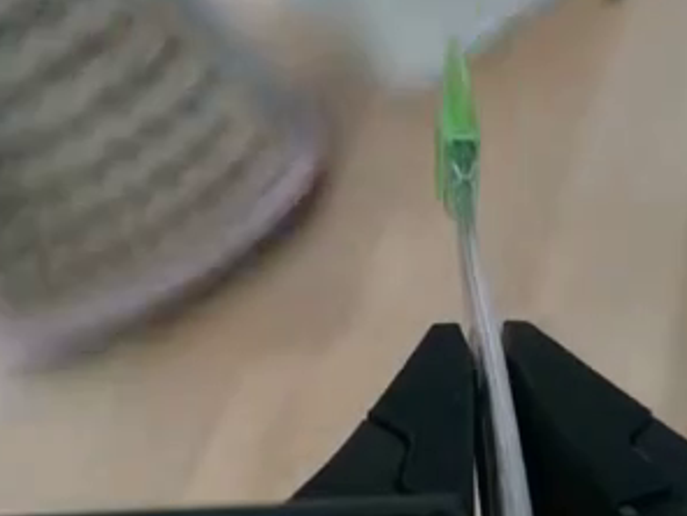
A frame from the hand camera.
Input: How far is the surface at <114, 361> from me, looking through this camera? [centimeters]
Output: Approximately 30.1 centimeters
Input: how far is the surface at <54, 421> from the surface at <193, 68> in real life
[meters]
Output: Approximately 0.145 meters
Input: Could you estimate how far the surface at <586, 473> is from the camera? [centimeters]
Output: Approximately 6.4 centimeters
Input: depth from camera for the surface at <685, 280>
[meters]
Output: Approximately 0.244 meters
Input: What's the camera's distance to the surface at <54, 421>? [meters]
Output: Approximately 0.295 meters
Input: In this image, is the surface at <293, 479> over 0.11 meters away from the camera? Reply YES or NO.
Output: YES
